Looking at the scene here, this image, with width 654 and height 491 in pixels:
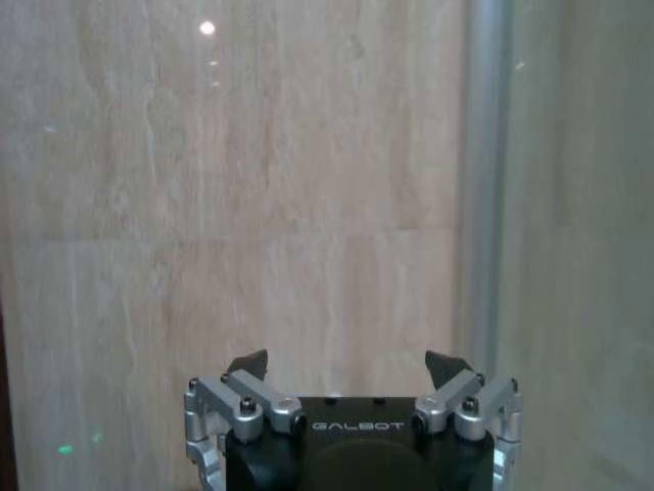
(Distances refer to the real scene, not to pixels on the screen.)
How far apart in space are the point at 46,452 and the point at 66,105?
0.259 metres

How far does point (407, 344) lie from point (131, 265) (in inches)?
13.14

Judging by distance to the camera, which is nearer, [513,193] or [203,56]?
[203,56]

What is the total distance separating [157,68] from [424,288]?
36.3cm

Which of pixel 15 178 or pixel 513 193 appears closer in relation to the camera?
pixel 15 178

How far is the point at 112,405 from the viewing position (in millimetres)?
343

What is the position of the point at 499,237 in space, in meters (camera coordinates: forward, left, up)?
(0.415, -0.211, 0.014)

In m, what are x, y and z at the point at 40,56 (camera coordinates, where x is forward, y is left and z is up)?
(0.300, 0.269, 0.135)

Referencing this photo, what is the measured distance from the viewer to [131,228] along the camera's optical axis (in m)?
0.333

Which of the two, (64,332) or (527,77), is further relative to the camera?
(527,77)

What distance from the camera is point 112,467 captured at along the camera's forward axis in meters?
0.348

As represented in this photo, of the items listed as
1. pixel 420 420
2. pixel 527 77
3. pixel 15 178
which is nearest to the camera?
pixel 420 420

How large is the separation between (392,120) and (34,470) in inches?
18.78

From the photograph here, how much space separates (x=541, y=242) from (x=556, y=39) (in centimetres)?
18.6

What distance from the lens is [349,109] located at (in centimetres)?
38.8

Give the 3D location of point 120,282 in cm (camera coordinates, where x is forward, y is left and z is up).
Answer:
(33.5, 21.8, -2.3)

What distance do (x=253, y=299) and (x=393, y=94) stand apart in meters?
0.249

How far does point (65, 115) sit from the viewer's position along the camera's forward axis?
30.9 cm

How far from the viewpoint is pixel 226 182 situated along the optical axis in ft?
1.168

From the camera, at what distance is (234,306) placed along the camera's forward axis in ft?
1.215

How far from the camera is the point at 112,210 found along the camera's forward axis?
0.327 metres

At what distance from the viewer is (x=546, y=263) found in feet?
1.388

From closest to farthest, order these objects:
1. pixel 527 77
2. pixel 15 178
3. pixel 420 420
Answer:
pixel 420 420 < pixel 15 178 < pixel 527 77
